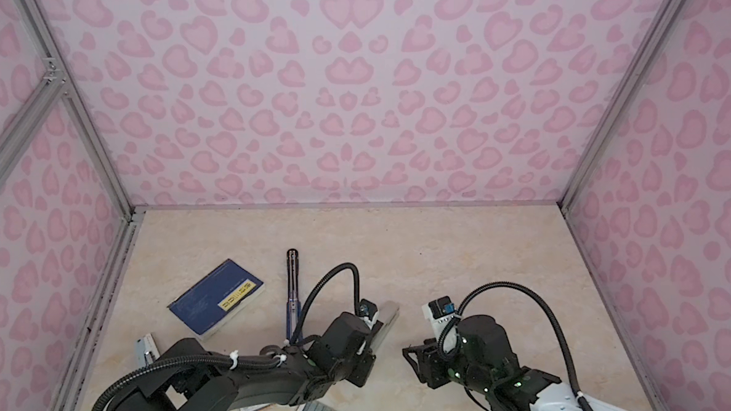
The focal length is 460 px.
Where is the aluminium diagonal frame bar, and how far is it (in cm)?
(46, 95), 87.6 cm
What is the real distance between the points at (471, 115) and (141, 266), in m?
0.861
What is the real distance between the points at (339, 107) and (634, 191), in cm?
68.4
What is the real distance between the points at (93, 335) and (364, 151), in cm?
75.2
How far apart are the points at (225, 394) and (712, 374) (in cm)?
88.5
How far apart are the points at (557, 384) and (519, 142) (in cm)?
68.8
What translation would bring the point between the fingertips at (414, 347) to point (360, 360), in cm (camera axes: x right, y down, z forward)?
-10.7, 1.0, -5.7
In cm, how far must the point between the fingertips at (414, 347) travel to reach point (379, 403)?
13.0
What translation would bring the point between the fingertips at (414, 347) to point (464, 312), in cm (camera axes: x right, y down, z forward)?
6.0, -8.4, -11.5
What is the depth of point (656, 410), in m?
0.933
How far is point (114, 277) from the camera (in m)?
1.110
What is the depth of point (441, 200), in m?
1.255
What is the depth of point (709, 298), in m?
0.838
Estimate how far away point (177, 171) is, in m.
1.170
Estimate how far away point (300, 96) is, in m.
1.023
